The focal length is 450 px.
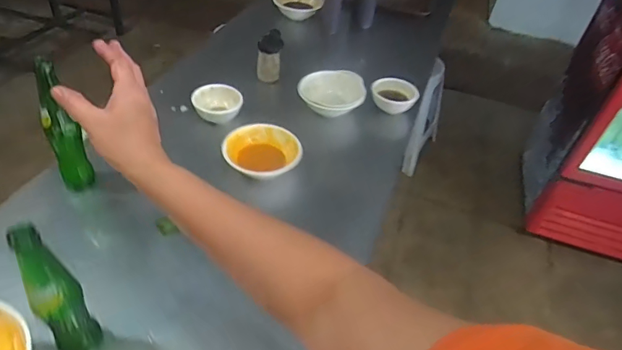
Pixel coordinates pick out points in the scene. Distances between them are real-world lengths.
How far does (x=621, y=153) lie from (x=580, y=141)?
371 mm

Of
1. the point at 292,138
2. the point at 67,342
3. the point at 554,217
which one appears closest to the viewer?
the point at 67,342

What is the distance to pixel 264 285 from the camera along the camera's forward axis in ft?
1.212

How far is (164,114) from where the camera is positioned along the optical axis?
96.3 cm

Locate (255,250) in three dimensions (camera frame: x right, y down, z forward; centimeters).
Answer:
(-4.7, 6.3, 37.6)

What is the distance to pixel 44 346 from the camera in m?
0.585

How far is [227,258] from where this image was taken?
385 mm

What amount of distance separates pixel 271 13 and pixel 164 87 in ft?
1.277

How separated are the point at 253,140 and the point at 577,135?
1338 mm

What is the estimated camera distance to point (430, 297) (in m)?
1.609

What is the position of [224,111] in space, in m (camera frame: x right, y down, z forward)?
(-0.187, -0.136, 0.961)

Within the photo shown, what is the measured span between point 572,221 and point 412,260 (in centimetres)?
76.0

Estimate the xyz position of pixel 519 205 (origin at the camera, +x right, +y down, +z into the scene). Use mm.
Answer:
(936, 138, 2026)

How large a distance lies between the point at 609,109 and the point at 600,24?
315 millimetres

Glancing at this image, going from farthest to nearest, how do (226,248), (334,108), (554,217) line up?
(554,217)
(334,108)
(226,248)

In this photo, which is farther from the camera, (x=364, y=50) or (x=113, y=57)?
(x=364, y=50)

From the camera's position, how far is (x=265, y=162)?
878mm

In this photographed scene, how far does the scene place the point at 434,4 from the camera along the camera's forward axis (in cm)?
152.1

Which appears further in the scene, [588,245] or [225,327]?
[588,245]

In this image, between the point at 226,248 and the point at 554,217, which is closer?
the point at 226,248

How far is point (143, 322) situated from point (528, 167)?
74.90 inches

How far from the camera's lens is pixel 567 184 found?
1745 mm

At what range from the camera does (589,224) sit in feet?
6.236
